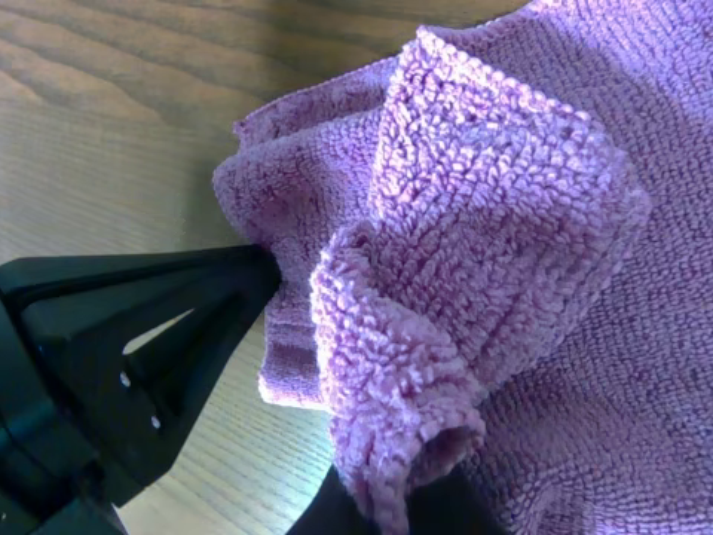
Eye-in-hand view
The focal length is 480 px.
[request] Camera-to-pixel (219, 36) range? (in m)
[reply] 0.189
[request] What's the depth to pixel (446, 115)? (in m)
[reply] 0.106
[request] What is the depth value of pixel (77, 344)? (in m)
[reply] 0.124
